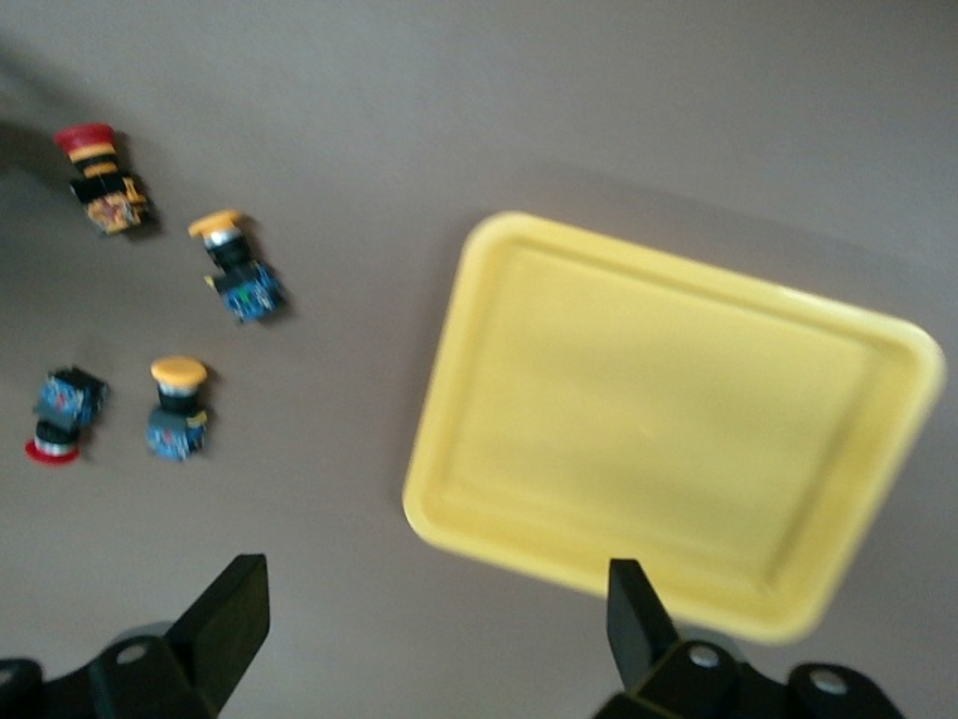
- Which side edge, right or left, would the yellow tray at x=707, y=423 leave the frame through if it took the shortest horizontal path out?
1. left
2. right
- 2
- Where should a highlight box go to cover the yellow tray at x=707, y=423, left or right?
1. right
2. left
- 1
